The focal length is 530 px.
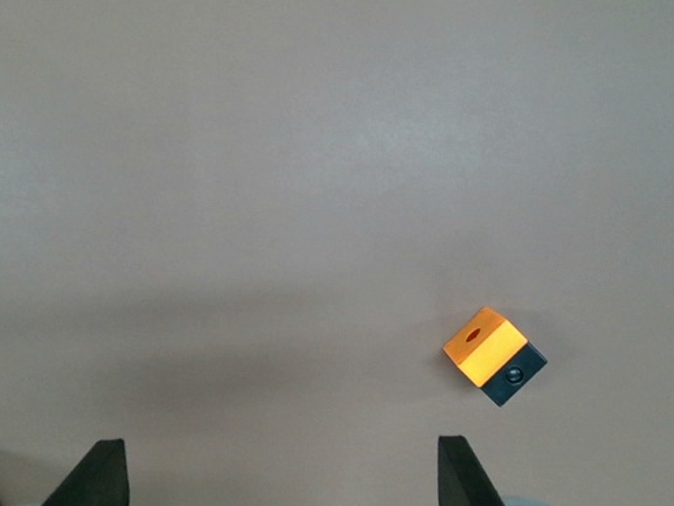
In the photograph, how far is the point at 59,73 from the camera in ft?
1.930

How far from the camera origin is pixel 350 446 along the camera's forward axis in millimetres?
647

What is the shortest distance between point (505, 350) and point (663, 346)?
23.1 centimetres

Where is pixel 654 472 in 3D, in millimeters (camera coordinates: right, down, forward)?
(391, 271, 662)

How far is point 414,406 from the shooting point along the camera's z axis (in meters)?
0.644

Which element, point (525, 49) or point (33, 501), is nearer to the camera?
point (525, 49)

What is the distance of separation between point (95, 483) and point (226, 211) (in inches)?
19.77

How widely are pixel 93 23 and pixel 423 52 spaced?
14.70 inches

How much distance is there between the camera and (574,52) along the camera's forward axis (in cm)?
60.3

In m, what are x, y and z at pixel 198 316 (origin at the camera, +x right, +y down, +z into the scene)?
(-0.164, 0.076, 0.624)

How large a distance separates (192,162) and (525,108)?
38.7 cm

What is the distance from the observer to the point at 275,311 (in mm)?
626

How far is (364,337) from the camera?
63.2 cm

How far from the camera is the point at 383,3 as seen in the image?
0.591 m

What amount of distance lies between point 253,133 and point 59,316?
0.319 meters

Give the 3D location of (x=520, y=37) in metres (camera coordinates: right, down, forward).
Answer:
(0.206, -0.242, 0.599)

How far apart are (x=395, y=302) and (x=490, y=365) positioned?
12.8 cm

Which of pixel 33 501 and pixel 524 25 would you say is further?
pixel 33 501

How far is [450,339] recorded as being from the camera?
63.5 centimetres

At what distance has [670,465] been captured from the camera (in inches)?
26.02

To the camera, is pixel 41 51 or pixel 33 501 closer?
pixel 41 51
